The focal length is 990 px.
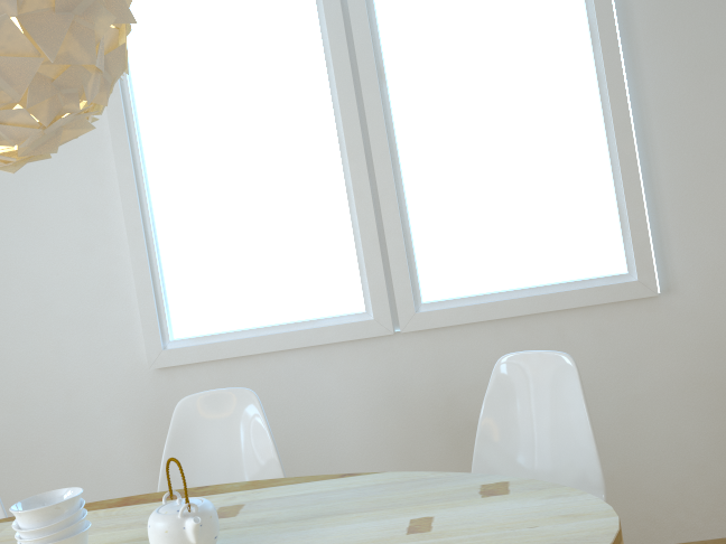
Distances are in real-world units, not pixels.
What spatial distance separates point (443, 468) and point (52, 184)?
1810mm

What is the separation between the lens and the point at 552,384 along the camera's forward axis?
2.80m

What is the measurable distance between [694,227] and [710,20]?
735 mm

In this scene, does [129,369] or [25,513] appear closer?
[25,513]

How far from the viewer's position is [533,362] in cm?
284

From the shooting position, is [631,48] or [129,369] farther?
[129,369]

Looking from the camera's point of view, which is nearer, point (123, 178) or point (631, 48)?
point (631, 48)

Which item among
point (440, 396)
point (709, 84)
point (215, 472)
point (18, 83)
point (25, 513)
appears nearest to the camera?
point (18, 83)

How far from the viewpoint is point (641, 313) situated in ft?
11.6

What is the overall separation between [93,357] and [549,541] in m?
2.39

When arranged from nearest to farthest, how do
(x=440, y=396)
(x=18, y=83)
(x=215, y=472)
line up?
(x=18, y=83) → (x=215, y=472) → (x=440, y=396)

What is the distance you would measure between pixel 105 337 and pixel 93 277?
0.23m

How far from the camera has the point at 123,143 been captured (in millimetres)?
3683

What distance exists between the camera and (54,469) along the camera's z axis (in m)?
3.90

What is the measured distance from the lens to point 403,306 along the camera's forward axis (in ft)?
11.8

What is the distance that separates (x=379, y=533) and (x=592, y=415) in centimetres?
170

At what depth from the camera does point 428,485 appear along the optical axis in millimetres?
2357

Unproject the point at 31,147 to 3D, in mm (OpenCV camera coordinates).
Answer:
(-652, -247, 1968)

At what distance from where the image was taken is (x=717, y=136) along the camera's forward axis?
11.3 ft

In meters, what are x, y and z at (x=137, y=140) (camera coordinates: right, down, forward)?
(-0.84, -0.49, 3.69)

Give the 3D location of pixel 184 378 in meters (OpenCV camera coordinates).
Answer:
(-0.67, 0.40, 3.79)

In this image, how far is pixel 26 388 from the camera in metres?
3.88

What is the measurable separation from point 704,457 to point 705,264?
690 mm
